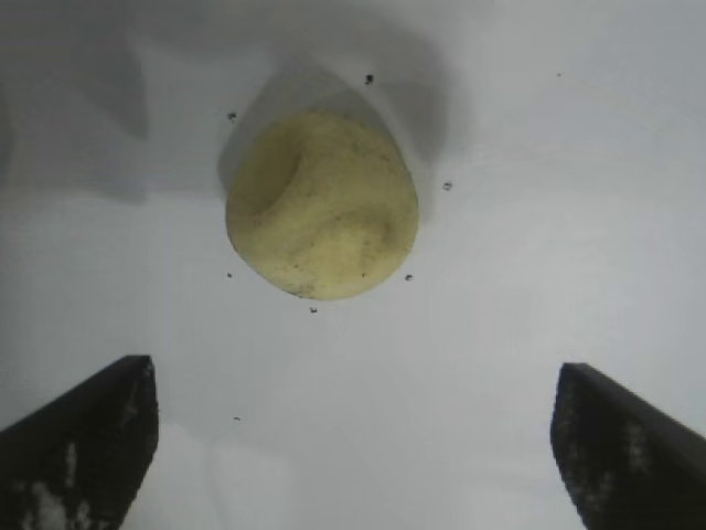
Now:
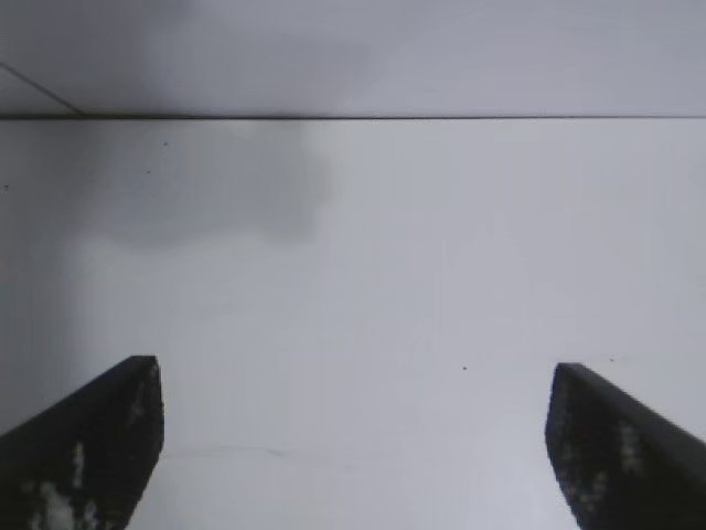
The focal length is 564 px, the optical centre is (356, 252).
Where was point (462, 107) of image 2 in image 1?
out of view
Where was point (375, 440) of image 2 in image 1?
out of view
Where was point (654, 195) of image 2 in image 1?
out of view
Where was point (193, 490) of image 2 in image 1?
out of view
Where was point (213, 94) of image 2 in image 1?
out of view
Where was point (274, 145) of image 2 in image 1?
out of view
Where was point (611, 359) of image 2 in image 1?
out of view
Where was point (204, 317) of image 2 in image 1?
out of view
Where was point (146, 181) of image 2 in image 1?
out of view
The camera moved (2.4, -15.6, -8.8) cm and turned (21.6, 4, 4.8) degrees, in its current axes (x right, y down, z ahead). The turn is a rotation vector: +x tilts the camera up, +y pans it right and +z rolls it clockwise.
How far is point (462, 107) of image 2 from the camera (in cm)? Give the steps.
In image 1: out of view, so can't triangulate
Depth by eye ≈ 27.4 cm
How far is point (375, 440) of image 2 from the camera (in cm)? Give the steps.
In image 1: out of view, so can't triangulate
Depth by eye ≈ 27.8 cm
